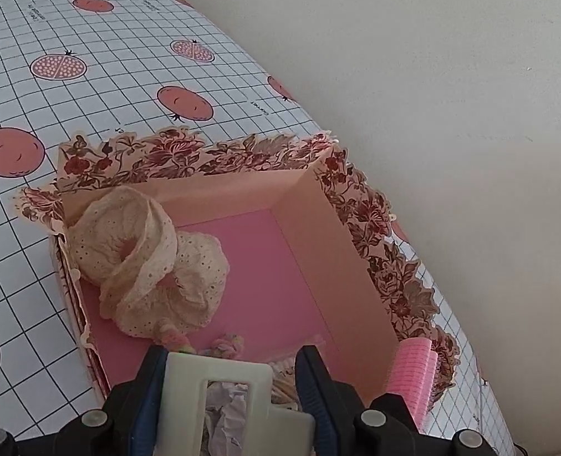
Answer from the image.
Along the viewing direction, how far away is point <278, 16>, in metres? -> Approximately 0.532 m.
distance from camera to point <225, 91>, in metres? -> 0.440 m from the camera.
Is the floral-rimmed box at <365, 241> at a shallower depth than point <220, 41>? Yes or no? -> yes
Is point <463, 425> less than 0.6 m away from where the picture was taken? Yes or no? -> yes
